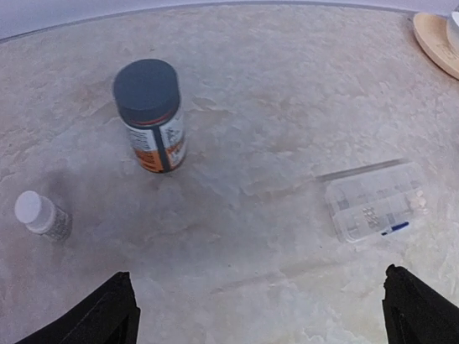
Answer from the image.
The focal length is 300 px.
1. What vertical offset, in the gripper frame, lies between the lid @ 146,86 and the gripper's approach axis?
3.4cm up.
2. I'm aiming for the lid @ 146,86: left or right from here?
Left.
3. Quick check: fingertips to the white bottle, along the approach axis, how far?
8.4cm.
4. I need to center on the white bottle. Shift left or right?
Left.
